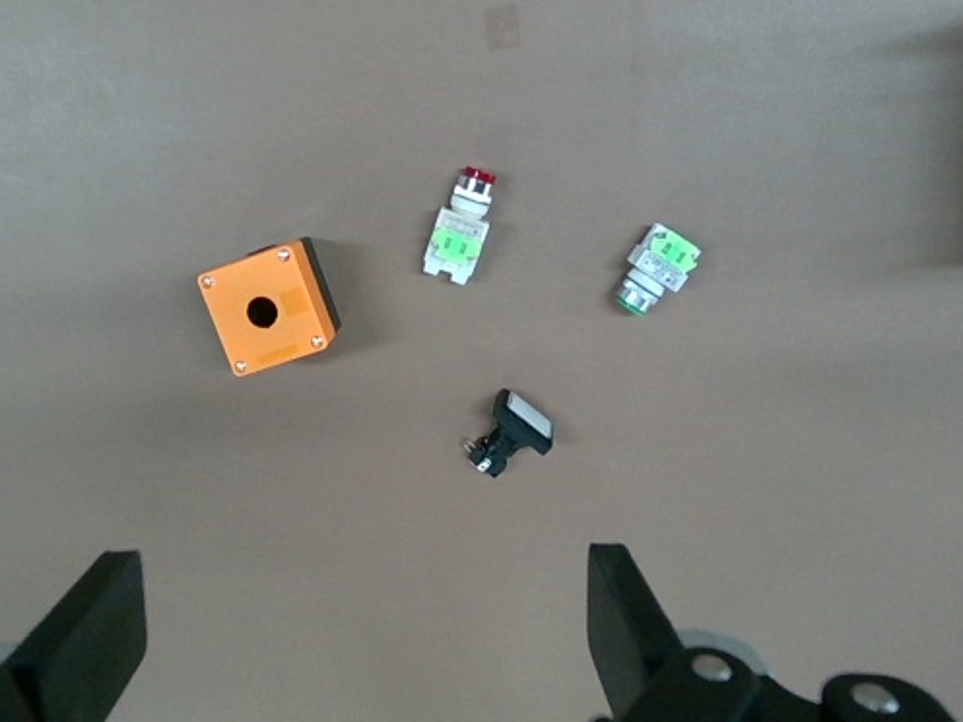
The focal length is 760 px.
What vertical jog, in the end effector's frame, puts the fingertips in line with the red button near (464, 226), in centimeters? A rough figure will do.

Up: 7 cm.

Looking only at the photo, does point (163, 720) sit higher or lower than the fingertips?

Lower.

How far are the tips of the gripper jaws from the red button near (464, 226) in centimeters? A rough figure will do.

39 cm.

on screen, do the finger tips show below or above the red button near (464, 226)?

Below.

